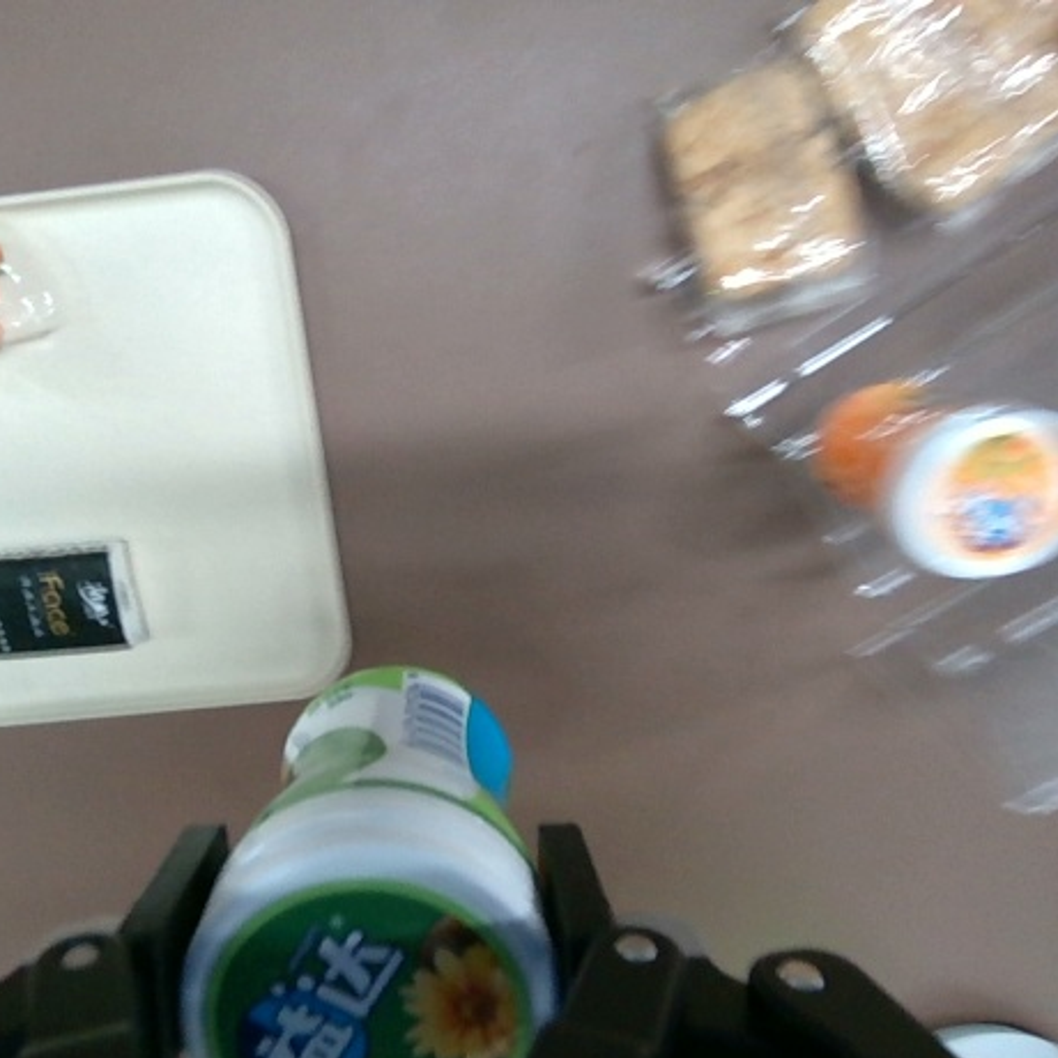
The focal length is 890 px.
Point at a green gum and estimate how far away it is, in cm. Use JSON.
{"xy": [371, 923], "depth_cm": 12.0}
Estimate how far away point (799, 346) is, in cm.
43.3
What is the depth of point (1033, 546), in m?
0.286
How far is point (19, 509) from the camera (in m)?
0.461
